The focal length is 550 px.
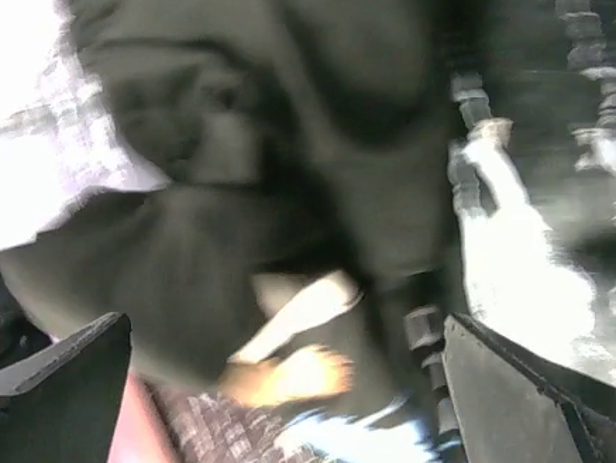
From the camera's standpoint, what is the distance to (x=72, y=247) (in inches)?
9.29

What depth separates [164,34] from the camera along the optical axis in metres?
0.26

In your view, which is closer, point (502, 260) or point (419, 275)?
point (502, 260)

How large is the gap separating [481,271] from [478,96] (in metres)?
0.05

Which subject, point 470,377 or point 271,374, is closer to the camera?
point 470,377

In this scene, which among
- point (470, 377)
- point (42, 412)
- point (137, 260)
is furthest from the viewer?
point (137, 260)

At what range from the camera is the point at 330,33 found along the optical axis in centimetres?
17.9

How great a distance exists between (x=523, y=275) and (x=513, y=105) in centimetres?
4.7

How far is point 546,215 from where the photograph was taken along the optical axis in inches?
5.63

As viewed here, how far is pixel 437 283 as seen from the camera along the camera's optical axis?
0.18 metres

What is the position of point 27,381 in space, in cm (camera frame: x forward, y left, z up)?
(9.5, 5.0, -2.7)

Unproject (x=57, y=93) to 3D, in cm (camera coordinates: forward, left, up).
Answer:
(49.8, 22.8, 12.5)

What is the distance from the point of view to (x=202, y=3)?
0.773 ft

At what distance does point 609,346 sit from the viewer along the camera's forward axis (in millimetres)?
141

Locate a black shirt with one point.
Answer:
(255, 123)

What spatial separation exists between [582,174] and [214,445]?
1.530ft

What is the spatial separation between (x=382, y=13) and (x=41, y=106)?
0.51 meters

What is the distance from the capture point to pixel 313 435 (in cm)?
26.4
